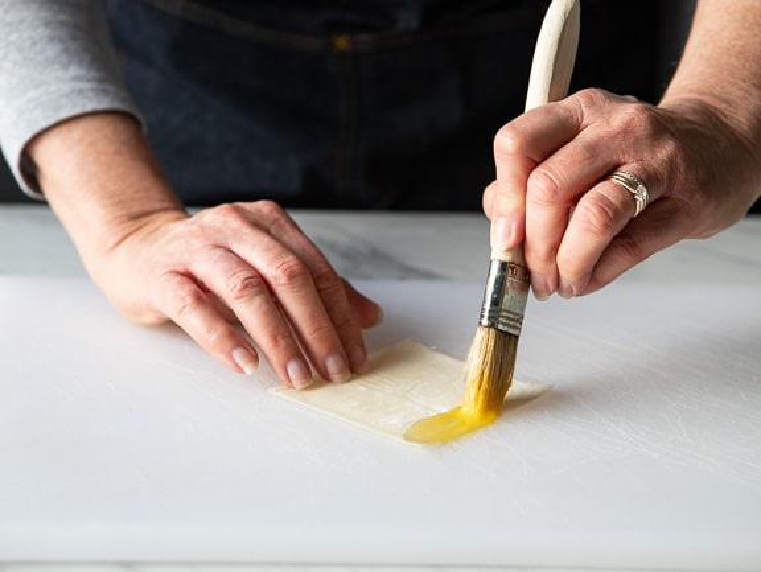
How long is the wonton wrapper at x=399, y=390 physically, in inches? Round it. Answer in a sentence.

The estimate for the length of the wonton wrapper at x=399, y=390 is 5 inches.

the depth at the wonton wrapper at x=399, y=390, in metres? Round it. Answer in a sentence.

The wonton wrapper at x=399, y=390 appears at a camera distance of 0.77 metres.

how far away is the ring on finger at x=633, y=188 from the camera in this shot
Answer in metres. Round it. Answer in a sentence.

From where the picture was taken, the ring on finger at x=633, y=188 is about 0.72 metres away.

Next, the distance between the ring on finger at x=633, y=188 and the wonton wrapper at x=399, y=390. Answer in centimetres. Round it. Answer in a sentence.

Going straight from the ring on finger at x=633, y=188 to the wonton wrapper at x=399, y=390 covers 14 centimetres.

